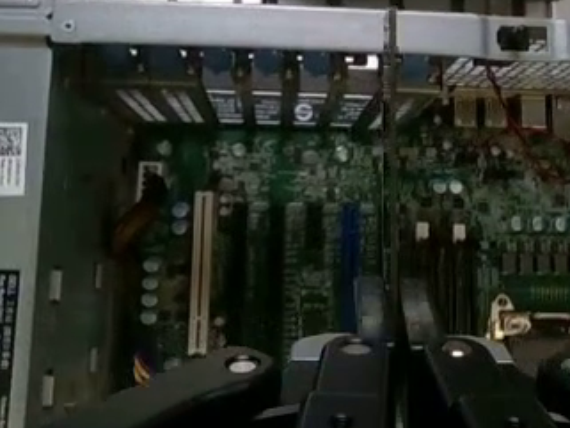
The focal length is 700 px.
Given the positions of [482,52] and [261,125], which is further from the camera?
[261,125]

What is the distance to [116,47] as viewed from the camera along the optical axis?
0.835 ft

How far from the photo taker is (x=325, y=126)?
1.299ft

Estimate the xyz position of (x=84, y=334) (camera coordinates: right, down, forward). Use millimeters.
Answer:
(-87, 52, 318)

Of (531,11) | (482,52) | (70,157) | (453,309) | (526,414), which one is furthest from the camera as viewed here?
(531,11)

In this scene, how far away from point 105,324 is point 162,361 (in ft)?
0.149

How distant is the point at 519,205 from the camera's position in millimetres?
402

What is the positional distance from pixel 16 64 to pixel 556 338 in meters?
0.315

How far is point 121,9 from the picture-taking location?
0.248 meters

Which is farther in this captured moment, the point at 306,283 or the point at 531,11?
the point at 531,11

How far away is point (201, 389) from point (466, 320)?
31.0 centimetres

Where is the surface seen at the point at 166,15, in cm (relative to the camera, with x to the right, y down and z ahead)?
(-4.3, -7.2, 24.8)

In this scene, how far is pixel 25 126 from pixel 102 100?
72 millimetres

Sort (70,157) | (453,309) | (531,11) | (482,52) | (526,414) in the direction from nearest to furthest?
(526,414) → (482,52) → (70,157) → (453,309) → (531,11)

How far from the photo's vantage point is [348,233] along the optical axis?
1.286ft

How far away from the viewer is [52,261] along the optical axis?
10.56 inches

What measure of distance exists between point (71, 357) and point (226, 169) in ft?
0.462

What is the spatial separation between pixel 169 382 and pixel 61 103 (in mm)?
180

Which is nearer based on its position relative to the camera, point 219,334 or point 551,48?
point 551,48

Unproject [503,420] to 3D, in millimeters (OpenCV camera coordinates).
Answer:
(29, 27, 93)

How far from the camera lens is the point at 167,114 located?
36.3 centimetres

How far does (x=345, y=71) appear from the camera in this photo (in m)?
0.288

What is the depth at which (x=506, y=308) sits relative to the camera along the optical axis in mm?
398
